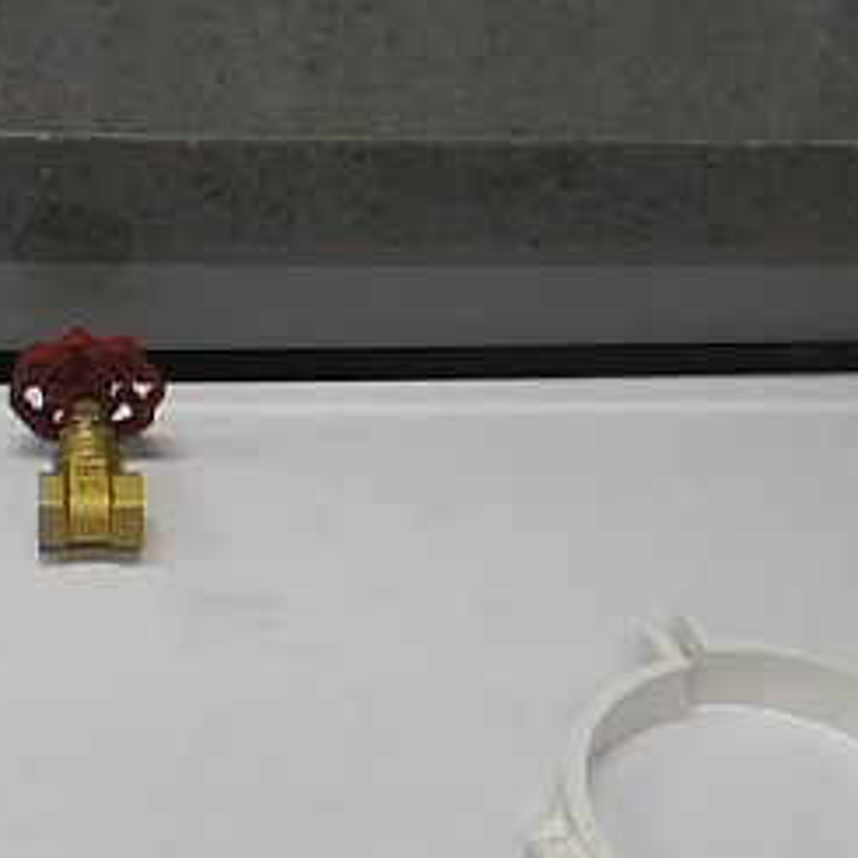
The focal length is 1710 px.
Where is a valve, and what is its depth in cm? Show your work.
Location: (89, 393)
Endpoints: (87, 330), (87, 544)
Span in pixels = 544 - 330 = 214 px
Actual span ≈ 7.2 cm
Distance from the camera = focal length * actual span / span in pixels = 1710 * 7.2 / 214 = 57.5 cm
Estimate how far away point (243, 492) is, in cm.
58.0
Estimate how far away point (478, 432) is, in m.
0.611
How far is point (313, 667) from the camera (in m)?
0.514
